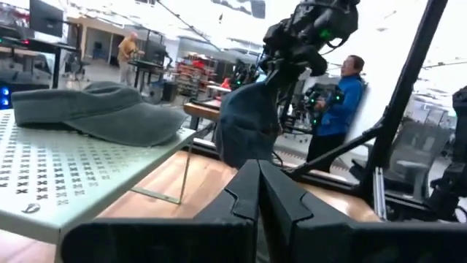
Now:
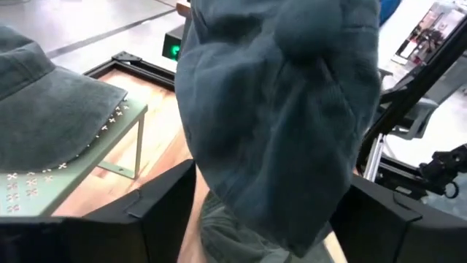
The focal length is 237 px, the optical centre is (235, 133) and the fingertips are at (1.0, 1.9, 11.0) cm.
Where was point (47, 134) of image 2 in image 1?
[150, 126]
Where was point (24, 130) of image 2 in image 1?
[138, 123]
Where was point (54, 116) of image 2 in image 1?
[153, 118]
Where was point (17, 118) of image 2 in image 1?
[134, 117]
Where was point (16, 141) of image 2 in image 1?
[135, 129]
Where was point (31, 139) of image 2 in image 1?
[142, 129]
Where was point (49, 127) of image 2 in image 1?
[152, 123]
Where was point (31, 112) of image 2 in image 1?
[142, 115]
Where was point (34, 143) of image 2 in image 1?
[144, 130]
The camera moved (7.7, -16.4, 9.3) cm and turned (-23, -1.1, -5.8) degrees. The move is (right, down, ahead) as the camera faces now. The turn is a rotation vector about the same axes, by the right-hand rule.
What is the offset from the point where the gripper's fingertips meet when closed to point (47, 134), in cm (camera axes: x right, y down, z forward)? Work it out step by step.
Match in image 1: (150, 126)
Lens distortion: small
Without the rotation = (150, 126) rotated by (23, 1.1, 5.8) degrees = (153, 15)
Shift in y = 15 - 134 = -119 px
Pixels from centre = 15 - 133 = -118 px
Depth = (focal length * move down - pixels from centre * move ahead) / shift = (237 * (-16.4) - (-118) * 9.3) / (-119) = (-3886.8 - (-1097.4)) / (-119) = -2789.4 / (-119) = 23.4 cm
Right of the camera: about -18.8 cm
Down from the camera: about 0.1 cm
From the fingertips = (right, down, depth) - fingertips = (-18.8, 0.1, 23.4) - (1.0, 1.9, 11.0) = (-19.8, -1.8, 12.4) cm
Is that point where the fingertips would close? no
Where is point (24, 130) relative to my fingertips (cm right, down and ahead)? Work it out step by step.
Match in image 1: (138, 123)
Lens distortion: small
Without the rotation = (138, 123) rotated by (23, 1.1, 5.8) degrees = (139, 10)
Shift in y = 10 - 130 = -120 px
Pixels from centre = 10 - 133 = -123 px
Depth = (focal length * move down - pixels from centre * move ahead) / shift = (237 * (-16.4) - (-123) * 9.3) / (-120) = (-3886.8 - (-1143.9)) / (-120) = -2742.9 / (-120) = 22.9 cm
Right of the camera: about -20.7 cm
Down from the camera: about -0.3 cm
From the fingertips = (right, down, depth) - fingertips = (-20.7, -0.3, 22.9) - (1.0, 1.9, 11.0) = (-21.7, -2.2, 11.9) cm
Is that point where the fingertips would close? no
